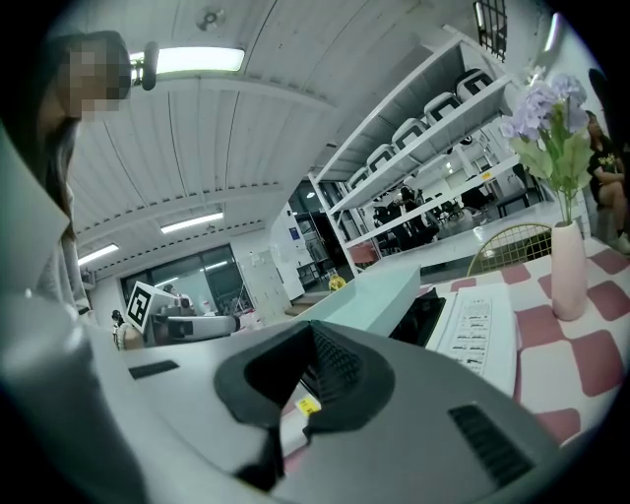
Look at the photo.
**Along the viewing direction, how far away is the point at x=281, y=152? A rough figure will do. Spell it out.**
two hundred seventeen centimetres

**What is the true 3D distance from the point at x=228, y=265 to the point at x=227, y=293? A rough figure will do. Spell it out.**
eighty-seven centimetres

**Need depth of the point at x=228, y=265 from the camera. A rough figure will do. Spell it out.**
four hundred twenty-one centimetres

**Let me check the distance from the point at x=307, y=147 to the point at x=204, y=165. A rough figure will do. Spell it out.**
one hundred sixty-nine centimetres

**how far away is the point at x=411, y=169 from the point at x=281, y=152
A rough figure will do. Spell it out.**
one hundred ninety-eight centimetres

